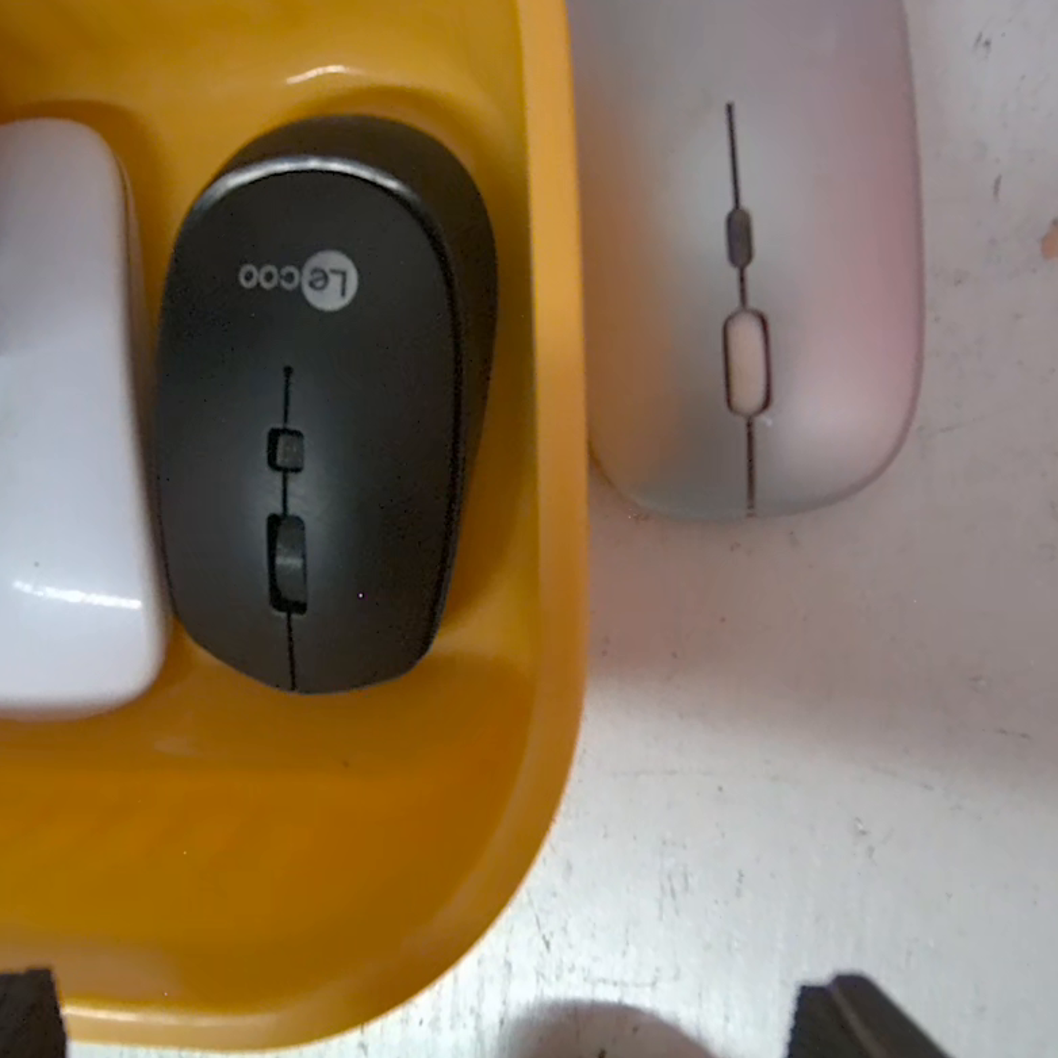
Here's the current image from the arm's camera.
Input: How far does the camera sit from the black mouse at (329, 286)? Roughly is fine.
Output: Looks like 6 inches.
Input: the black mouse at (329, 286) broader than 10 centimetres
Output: Nope.
